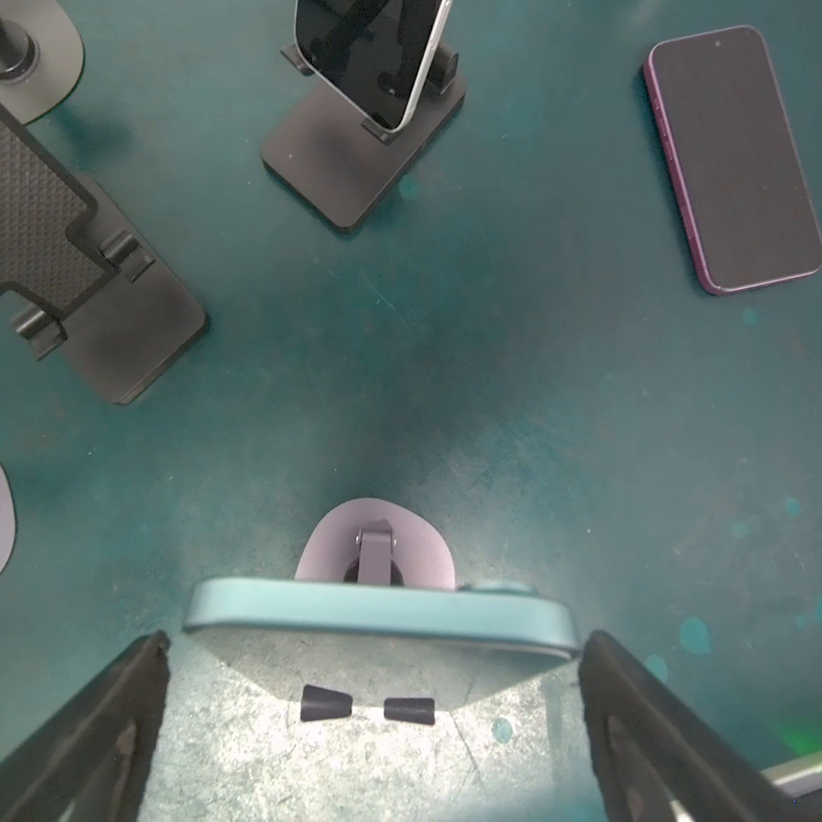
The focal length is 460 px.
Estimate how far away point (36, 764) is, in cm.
6.2
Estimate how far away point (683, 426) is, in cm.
25.8
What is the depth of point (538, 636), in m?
0.075
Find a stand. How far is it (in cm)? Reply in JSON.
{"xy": [336, 158], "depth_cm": 26.6}
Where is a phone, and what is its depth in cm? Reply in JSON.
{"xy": [716, 98], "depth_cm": 27.3}
